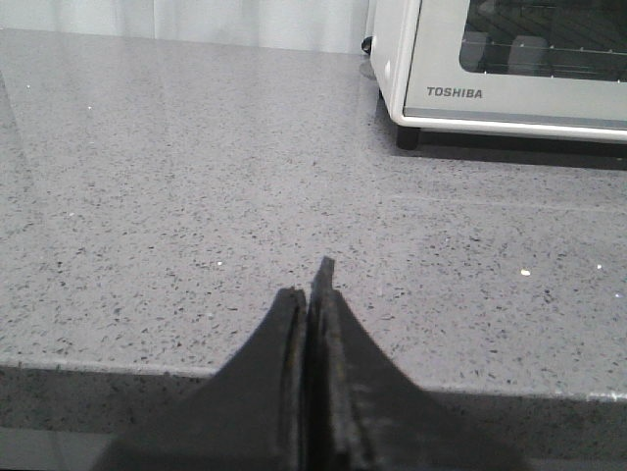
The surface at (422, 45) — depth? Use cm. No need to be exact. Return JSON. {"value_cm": 35}
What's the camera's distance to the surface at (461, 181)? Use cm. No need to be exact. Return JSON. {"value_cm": 35}
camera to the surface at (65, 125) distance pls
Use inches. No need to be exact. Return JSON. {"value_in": 16}
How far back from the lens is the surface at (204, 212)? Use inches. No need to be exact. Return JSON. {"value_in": 11}
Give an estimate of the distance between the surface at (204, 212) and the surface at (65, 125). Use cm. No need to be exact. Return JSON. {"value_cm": 19}
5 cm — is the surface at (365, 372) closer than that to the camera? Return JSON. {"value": false}
